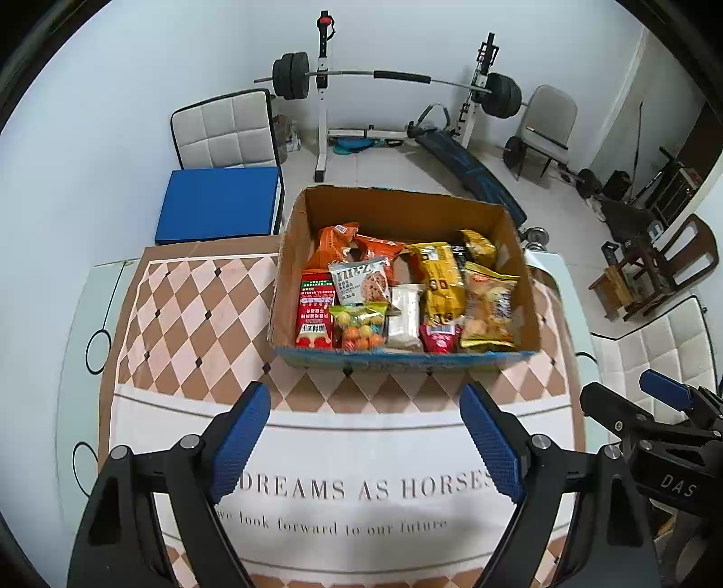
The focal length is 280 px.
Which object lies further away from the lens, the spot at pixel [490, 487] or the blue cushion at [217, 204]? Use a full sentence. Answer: Seen from the camera, of the spot at pixel [490, 487] and the blue cushion at [217, 204] the further one is the blue cushion at [217, 204].
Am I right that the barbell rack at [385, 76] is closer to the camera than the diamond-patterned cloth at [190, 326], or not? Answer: no
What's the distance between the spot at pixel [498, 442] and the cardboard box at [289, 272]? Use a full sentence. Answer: The spot at pixel [498, 442] and the cardboard box at [289, 272] sit about 13.3 inches from each other.
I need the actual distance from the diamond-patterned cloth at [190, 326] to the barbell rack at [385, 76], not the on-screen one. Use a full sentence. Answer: A straight line from the diamond-patterned cloth at [190, 326] to the barbell rack at [385, 76] would be 63.7 inches long.
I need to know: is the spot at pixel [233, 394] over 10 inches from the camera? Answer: yes
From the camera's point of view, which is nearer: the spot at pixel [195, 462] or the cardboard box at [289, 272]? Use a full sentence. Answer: Between the spot at pixel [195, 462] and the cardboard box at [289, 272], the one more in the foreground is the spot at pixel [195, 462].
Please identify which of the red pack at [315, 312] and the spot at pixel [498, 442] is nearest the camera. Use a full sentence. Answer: Between the spot at pixel [498, 442] and the red pack at [315, 312], the nearer to the camera turns out to be the spot at pixel [498, 442].
